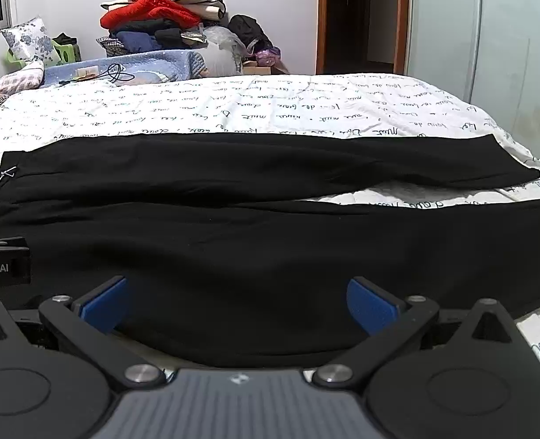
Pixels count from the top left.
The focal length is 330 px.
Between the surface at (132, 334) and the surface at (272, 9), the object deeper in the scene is the surface at (272, 9).
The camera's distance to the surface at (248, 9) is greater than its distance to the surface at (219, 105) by 1763 mm.
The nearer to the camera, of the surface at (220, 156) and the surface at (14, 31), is the surface at (220, 156).
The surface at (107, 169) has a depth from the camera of 375 mm.
